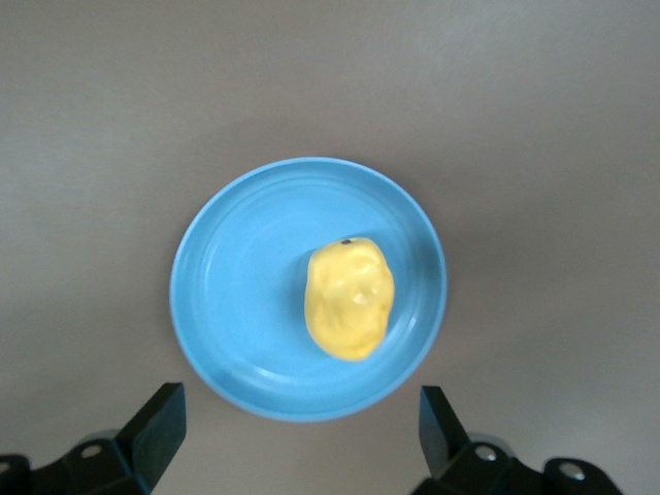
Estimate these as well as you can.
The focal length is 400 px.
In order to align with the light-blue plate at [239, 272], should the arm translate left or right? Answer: Left.
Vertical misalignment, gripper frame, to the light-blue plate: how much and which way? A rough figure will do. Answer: 3 centimetres up.
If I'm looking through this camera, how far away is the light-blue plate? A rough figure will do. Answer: 29 centimetres.
